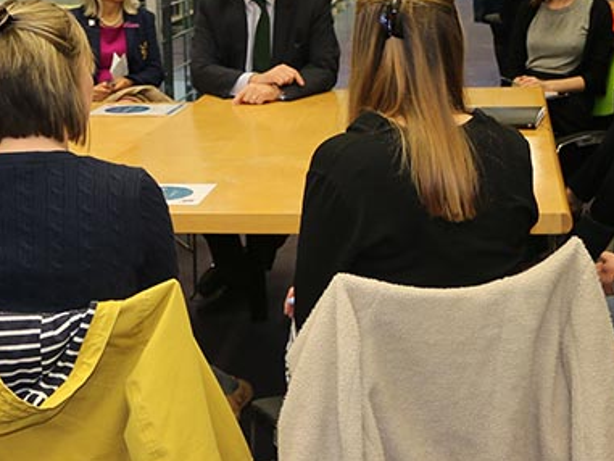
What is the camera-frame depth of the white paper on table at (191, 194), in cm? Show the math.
Opposite edges: (159, 186), (216, 186)
Actual size parallel to the image plane ~ 13.0 cm
Size in the image = 216 - 159 = 57 px
Focal length ~ 1450 px
Distance from the camera = focal length * actual size / size in the image = 1450 * 13.0 / 57 = 330.7 cm
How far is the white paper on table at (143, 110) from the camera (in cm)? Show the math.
Opposite edges: (93, 109), (182, 108)
Actual size parallel to the image plane ~ 30.4 cm
Size in the image = sqrt((182 - 93)**2 + (109 - 108)**2) = 89 px
Distance from the camera = focal length * actual size / size in the image = 1450 * 30.4 / 89 = 495.3 cm
